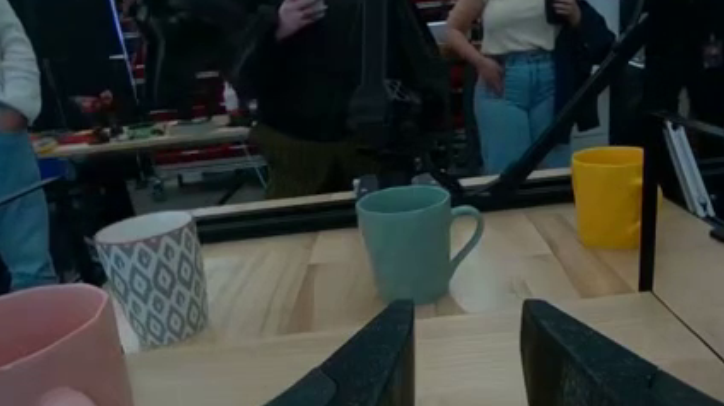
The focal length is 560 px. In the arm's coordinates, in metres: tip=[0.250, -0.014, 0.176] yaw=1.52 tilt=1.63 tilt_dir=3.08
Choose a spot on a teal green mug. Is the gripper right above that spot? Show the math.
Teal green mug: at (407, 214)
Spot straight below the gripper: below the image
Error right in the image ≈ -0.036 m
Error up in the image ≈ 0.386 m
Image right, in the arm's axes = (cos(yaw), sin(yaw)) = (cos(1.52), sin(1.52)) = (0.051, 0.999)
Image up, in the arm's axes = (-sin(yaw), cos(yaw)) = (-0.999, 0.051)
Move = error right × image right + error up × image up = -0.036 × (0.051, 0.999) + 0.386 × (-0.999, 0.051) = (-0.387, -0.016) m
Target = tip + move = (0.250, -0.014) + (-0.387, -0.016) = (-0.137, -0.030) m
Distance to move = √((-0.387)² + (-0.016)²) = 0.387 m
Lined up (within 0.02 m)? 0.387 ≥ 0.02, so no
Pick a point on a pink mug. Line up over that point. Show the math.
Pink mug: at (35, 376)
Spot straight below the gripper: below the image
Error right in the image ≈ -0.172 m
Error up in the image ≈ 0.093 m
Image right, in the arm's axes = (cos(yaw), sin(yaw)) = (cos(1.52), sin(1.52)) = (0.051, 0.999)
Image up, in the arm's axes = (-sin(yaw), cos(yaw)) = (-0.999, 0.051)
Move = error right × image right + error up × image up = -0.172 × (0.051, 0.999) + 0.093 × (-0.999, 0.051) = (-0.102, -0.167) m
Target = tip + move = (0.250, -0.014) + (-0.102, -0.167) = (0.148, -0.181) m
Distance to move = √((-0.102)² + (-0.167)²) = 0.196 m
Lined up before moving (within 0.02 m)? 0.196 ≥ 0.02, so no
